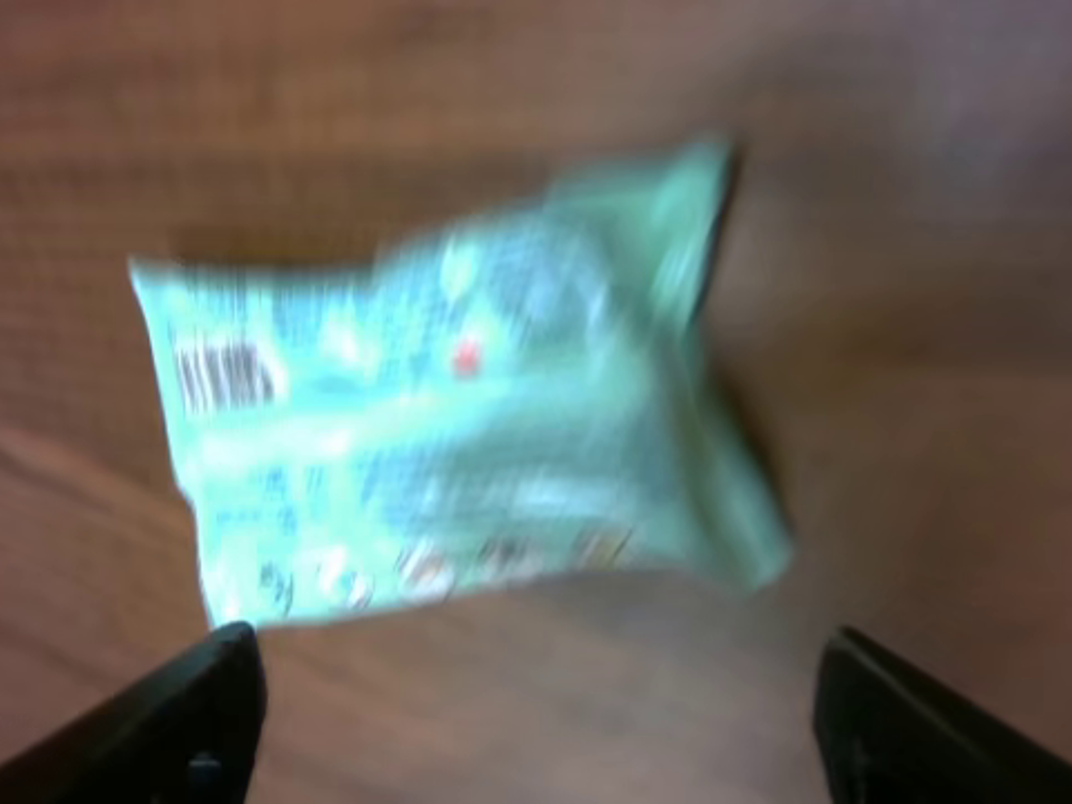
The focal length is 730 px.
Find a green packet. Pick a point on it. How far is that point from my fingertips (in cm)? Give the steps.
Where the fingertips would meet: pixel (534, 664), depth ≈ 9.5 cm
Green packet: pixel (450, 432), depth ≈ 14.3 cm
Forward = object depth − fingertip depth = 14.3 − 9.5 = 4.8 cm
Right of the fingertips ≈ -1.7 cm
Down from the fingertips ≈ -2.8 cm
Total distance = √(forward² + right² + down²) = √(4.8² + (-1.7)² + (-2.8)²) = 5.8 cm
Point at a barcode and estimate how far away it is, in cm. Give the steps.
Pixel: (222, 369)
Opposite edges: (223, 343), (231, 409)
Size in pixels = √((231 − 223)² + (409 − 343)²) = 66 px
Physical size ≈ 1.5 cm
Depth = focal length × physical size ÷ size in pixels = 730 × 1.5 ÷ 66 = 16.6 cm
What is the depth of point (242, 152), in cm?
16.0
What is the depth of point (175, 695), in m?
0.073
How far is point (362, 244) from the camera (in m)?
0.157
